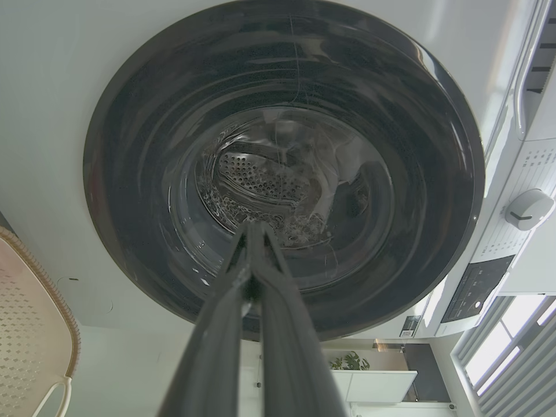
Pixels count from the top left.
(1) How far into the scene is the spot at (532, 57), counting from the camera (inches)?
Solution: The depth is 11.5 in.
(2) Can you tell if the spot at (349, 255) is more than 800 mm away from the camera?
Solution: no
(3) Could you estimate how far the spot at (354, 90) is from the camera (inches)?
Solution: Close to 11.5 in.
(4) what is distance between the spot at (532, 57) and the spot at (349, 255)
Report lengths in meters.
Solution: 0.298 m
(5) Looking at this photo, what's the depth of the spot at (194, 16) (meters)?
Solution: Roughly 0.264 m from the viewpoint.
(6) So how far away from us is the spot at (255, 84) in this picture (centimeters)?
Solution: Close to 29.5 cm.
